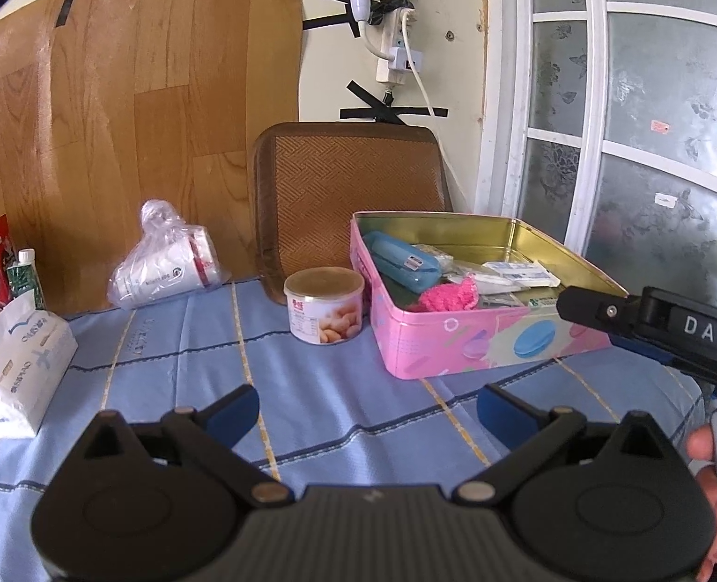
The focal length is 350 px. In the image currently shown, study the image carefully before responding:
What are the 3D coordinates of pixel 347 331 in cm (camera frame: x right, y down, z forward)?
(-1.1, 4.2, 36.0)

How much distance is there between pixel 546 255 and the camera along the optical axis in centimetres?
50.5

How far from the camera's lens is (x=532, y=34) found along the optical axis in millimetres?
522

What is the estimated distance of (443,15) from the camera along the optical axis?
527 millimetres

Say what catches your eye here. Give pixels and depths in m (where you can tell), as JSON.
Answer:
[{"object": "tissue pack", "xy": [25, 360]}, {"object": "brown woven mat", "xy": [351, 191], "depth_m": 0.566}, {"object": "round food tin", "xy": [325, 306], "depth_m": 0.339}, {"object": "pink tin box", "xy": [482, 345], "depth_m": 0.303}, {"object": "pink knitted cloth", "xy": [447, 298], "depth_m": 0.346}, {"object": "blue case", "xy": [404, 261], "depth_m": 0.450}]

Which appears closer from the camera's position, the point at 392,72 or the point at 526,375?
the point at 526,375

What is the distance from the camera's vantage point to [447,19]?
0.535 m

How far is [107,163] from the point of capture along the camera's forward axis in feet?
1.330

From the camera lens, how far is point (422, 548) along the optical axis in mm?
42

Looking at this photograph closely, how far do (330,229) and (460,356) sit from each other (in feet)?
1.116

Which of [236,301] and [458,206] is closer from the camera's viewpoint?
[236,301]

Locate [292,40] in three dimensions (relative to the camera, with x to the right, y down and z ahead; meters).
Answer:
(-0.110, -0.405, 0.447)

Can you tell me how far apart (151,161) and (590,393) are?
2.132 ft

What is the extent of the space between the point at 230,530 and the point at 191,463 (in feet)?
0.099

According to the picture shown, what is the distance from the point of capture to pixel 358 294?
35.4 centimetres

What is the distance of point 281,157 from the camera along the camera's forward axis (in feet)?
1.665

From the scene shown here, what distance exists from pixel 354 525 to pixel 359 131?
59.5cm

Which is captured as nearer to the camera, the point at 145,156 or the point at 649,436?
the point at 649,436
